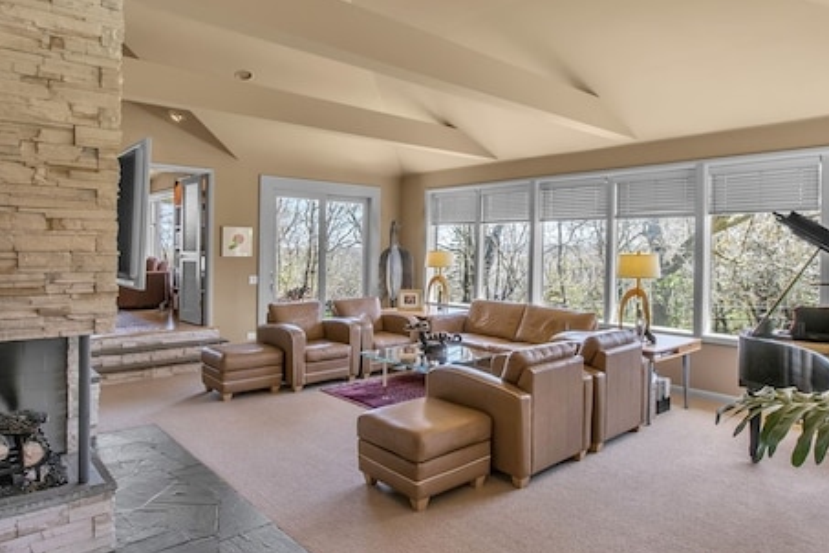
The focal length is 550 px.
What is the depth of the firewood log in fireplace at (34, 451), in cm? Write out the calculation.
Edges: (36, 433), (36, 467)
Physical size ≈ 17.3 cm
Size in the image = 467 − 433 = 34 px
Depth = focal length × physical size ÷ size in the image = 550 × 17.3 ÷ 34 = 279.9 cm
